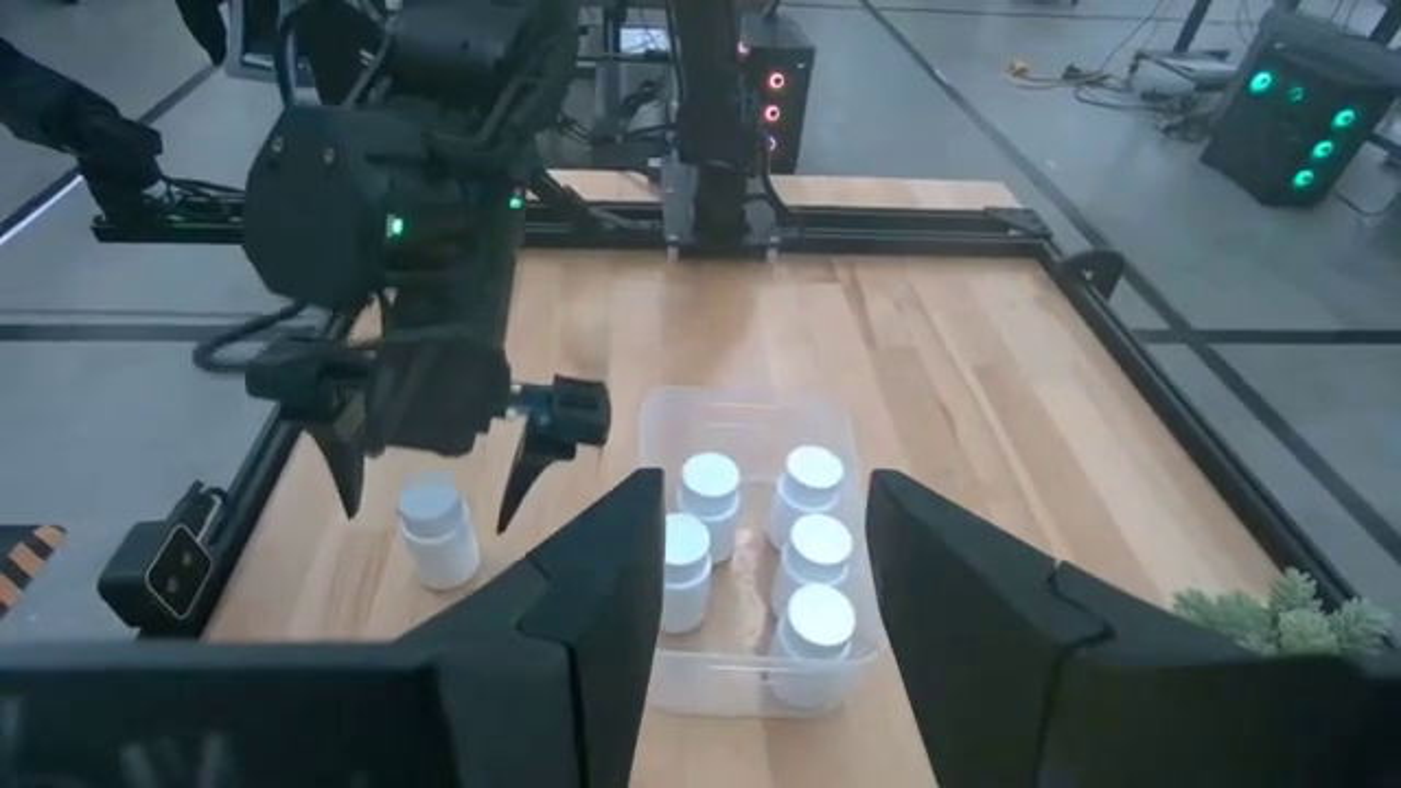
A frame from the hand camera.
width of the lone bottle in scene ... 4 cm
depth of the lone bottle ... 42 cm
